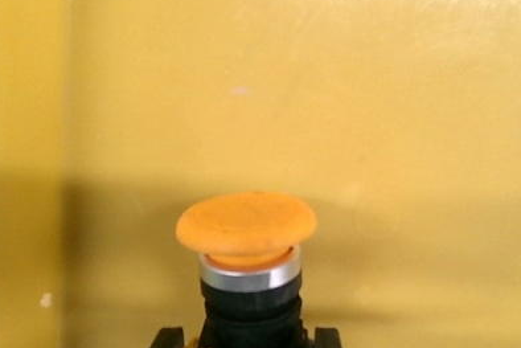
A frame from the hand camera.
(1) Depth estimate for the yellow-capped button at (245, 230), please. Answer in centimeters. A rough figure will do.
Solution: 14
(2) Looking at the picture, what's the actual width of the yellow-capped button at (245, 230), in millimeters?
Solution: 39
